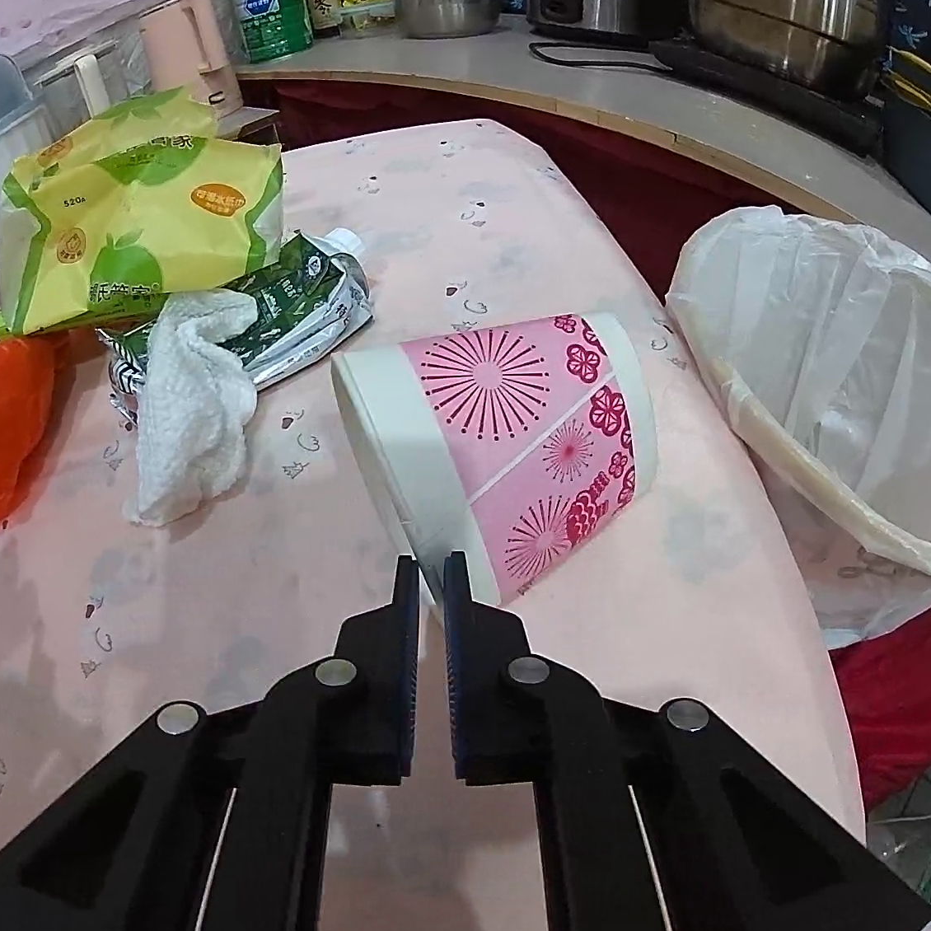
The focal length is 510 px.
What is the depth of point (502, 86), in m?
0.40
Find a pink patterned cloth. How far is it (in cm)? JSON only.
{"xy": [39, 638], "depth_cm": 15.6}
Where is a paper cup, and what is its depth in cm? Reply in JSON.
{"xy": [501, 445], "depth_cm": 12.8}
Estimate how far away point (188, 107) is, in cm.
20.3
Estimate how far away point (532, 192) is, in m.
0.30
